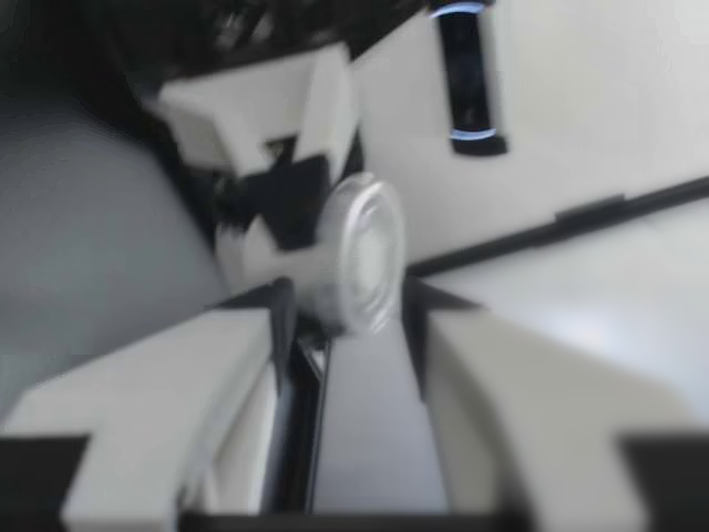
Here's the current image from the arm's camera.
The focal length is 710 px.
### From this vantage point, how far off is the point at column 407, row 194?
855 millimeters.

